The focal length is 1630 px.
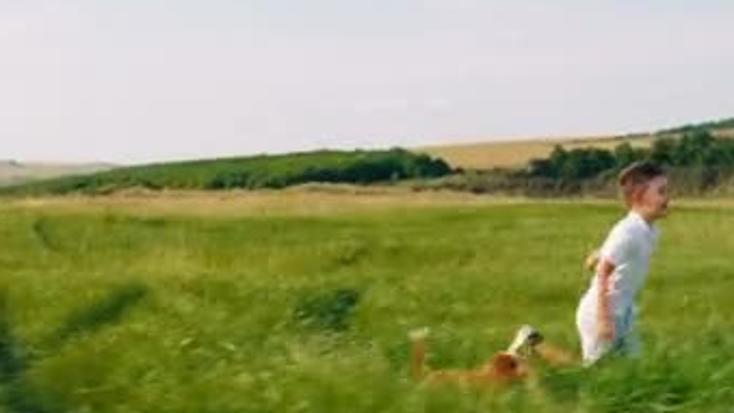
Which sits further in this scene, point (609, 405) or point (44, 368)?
point (44, 368)

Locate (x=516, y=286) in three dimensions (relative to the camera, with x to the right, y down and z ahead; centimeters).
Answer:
(214, 115, 2341)

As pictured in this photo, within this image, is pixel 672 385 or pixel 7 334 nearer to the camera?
pixel 672 385

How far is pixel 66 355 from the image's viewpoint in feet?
38.7

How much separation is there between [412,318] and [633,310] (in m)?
7.69

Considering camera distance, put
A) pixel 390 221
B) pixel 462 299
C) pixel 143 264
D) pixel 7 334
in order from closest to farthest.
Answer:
pixel 7 334 → pixel 462 299 → pixel 143 264 → pixel 390 221

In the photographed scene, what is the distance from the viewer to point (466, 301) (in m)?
21.7

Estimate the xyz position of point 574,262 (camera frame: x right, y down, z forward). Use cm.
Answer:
(381, 103, 2995)

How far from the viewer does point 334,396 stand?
821 cm

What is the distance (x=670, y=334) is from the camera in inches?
563

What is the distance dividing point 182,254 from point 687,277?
38.6 feet

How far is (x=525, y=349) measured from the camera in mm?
10667

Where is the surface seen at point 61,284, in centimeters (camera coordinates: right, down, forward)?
(-381, 97, 2039)

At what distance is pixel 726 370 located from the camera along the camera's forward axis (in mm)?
9163

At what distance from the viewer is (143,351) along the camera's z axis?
38.0ft

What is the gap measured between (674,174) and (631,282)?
66.9 m

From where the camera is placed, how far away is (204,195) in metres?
71.5

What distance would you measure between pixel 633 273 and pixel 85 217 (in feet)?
123

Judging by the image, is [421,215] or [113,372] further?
[421,215]

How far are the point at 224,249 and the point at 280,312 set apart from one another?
18470 mm

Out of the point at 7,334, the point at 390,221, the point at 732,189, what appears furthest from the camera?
the point at 732,189

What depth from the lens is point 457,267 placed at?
2934cm

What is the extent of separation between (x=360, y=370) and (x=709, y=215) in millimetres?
37760
